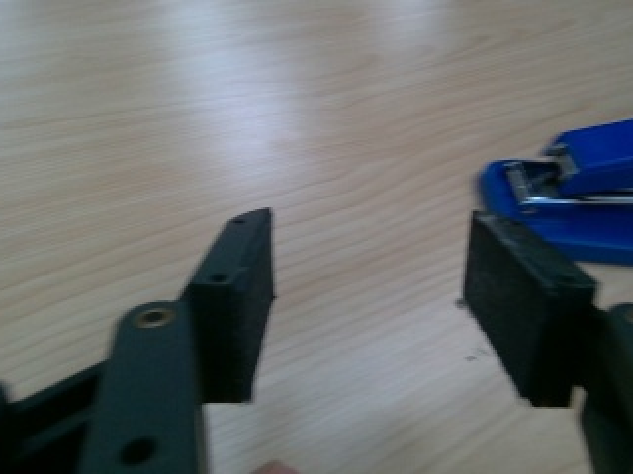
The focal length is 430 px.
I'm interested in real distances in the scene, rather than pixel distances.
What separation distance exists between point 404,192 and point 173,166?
107mm

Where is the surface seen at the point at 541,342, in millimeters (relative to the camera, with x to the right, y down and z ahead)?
(38, 18, 71)

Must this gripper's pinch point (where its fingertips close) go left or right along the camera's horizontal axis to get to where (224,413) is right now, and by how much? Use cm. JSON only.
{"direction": "left", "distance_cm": 4.1}

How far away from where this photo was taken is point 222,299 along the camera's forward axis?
73 mm

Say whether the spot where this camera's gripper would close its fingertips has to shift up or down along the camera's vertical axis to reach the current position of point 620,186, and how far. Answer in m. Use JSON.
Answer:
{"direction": "up", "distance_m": 0.021}

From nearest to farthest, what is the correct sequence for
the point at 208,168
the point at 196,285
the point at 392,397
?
1. the point at 196,285
2. the point at 392,397
3. the point at 208,168

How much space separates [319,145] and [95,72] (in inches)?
5.62

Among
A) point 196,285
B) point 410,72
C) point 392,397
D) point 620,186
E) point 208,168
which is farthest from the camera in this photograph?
point 410,72

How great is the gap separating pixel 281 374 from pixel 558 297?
92mm

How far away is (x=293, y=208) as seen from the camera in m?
0.185

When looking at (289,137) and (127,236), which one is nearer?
(127,236)

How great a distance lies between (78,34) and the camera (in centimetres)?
28.0

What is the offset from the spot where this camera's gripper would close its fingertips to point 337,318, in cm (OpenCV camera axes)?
(-0.6, 2.7, 4.0)

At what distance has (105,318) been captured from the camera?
14.8cm

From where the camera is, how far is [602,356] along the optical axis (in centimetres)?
6.5

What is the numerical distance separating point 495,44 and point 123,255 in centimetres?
27.7

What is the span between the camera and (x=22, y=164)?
197mm

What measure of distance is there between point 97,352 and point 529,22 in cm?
36.0

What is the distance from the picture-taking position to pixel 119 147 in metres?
0.208

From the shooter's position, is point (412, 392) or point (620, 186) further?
point (620, 186)

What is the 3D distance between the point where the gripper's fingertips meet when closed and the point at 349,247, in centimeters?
6.1

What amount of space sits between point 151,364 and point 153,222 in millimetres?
126

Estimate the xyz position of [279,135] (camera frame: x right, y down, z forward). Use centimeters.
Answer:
(-1.8, -5.2, 21.8)

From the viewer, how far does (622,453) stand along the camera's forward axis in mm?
60

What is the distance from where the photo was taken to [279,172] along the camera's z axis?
0.655ft

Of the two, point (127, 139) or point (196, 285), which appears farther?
point (127, 139)

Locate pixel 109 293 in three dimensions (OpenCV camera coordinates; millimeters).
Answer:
(-74, 20, 155)
